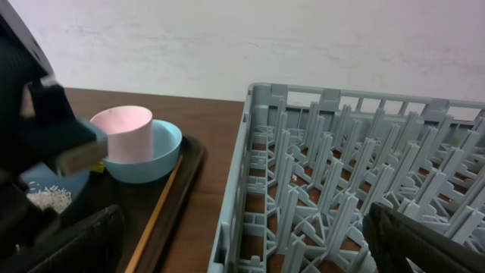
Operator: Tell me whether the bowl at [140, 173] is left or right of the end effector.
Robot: Left
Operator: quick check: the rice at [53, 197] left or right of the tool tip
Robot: Left
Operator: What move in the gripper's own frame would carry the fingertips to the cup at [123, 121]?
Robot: Left 16.7 cm; down 5.6 cm; forward 25.2 cm
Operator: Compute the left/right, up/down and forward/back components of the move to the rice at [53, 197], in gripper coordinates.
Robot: Left 23.7 cm; down 12.8 cm; forward 17.3 cm
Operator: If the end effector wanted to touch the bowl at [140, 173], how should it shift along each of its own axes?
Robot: Left 13.4 cm; down 11.0 cm; forward 20.3 cm
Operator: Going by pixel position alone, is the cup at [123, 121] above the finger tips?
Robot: Yes
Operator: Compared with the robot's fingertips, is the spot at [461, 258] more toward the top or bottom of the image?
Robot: Bottom
